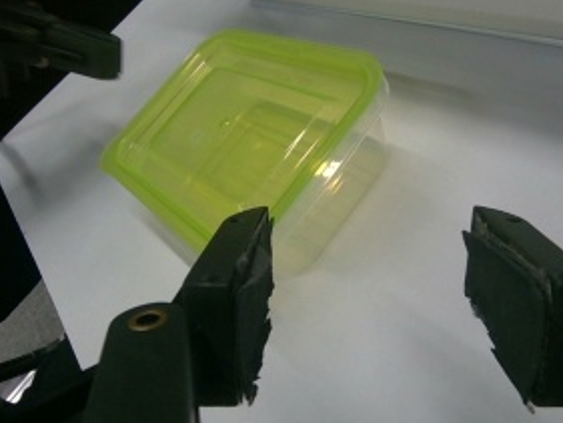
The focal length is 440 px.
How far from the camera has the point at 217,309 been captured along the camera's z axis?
0.237 ft

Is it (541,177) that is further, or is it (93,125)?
(93,125)

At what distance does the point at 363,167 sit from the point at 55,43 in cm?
20.7

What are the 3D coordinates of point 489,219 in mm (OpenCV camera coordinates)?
(45, 2, 88)

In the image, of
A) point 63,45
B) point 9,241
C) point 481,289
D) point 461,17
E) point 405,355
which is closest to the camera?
point 481,289

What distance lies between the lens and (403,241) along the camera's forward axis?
18.9cm

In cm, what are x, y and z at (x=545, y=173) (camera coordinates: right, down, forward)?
(11.0, -1.6, 16.8)

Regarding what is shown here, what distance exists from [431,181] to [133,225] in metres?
0.202

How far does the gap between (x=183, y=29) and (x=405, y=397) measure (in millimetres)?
391

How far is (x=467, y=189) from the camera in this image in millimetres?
185

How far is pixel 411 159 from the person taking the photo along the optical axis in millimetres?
209

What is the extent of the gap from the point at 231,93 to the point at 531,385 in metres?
0.224

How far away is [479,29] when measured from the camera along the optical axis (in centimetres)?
22.2

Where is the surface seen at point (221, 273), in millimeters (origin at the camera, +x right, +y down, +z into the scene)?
(-10, 10, 75)

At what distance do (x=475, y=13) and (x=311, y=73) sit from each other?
0.095 meters

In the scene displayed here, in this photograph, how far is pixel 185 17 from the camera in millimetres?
441

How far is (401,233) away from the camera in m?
0.192

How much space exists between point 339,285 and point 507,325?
4.64 inches

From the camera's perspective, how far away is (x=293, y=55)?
21.6cm

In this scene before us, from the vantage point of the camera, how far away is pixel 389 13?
0.266 meters

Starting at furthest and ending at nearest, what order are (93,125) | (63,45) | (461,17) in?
(93,125) → (63,45) → (461,17)

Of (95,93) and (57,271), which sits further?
(95,93)

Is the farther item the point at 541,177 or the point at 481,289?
the point at 541,177
